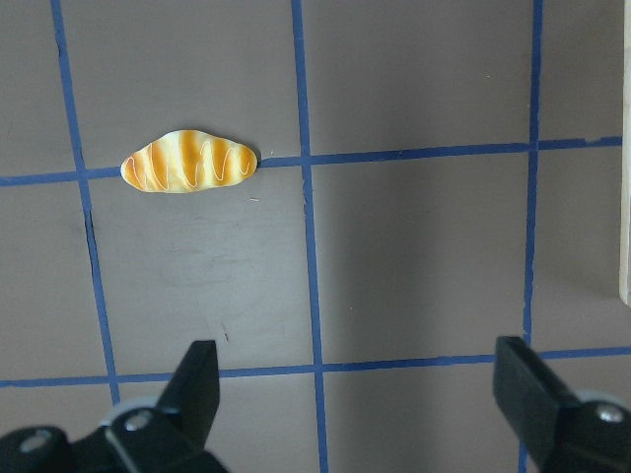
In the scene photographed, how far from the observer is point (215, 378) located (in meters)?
0.140

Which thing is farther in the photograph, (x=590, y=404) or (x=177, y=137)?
(x=177, y=137)

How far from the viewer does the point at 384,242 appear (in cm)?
50.6

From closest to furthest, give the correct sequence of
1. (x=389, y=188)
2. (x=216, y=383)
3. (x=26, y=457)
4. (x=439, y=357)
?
(x=26, y=457) → (x=216, y=383) → (x=389, y=188) → (x=439, y=357)

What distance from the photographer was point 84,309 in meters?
0.523

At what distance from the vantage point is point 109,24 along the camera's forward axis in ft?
1.509

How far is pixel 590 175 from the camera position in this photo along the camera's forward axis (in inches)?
19.31

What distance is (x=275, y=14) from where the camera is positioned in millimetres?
458

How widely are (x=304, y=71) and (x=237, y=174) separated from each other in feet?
0.412

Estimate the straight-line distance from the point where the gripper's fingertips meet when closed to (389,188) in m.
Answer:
0.352

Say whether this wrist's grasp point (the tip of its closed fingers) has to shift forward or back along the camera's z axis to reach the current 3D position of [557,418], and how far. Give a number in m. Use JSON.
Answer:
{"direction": "back", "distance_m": 0.051}

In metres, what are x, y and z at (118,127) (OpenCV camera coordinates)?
(-0.214, -0.112, 0.481)

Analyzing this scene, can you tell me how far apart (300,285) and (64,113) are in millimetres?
306

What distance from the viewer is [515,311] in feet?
1.713

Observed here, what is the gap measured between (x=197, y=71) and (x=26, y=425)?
1.531 ft

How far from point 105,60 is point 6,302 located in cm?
29.3

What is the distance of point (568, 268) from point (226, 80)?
421mm

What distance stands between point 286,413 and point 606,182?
1.453 feet

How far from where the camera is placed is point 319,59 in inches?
18.38

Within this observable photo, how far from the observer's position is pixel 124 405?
21.59 inches

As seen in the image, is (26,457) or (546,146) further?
(546,146)

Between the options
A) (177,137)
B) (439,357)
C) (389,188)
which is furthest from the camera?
(439,357)

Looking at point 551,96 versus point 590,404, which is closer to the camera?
point 590,404

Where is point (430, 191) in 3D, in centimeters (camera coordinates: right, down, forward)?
(11.4, -4.7, 49.5)

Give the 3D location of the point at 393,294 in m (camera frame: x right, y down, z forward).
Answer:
(0.079, 0.067, 0.519)

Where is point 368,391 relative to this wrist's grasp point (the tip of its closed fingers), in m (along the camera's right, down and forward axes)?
(0.041, 0.146, 0.385)

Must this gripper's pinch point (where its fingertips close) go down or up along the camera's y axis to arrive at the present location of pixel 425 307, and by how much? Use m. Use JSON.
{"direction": "down", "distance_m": 0.044}
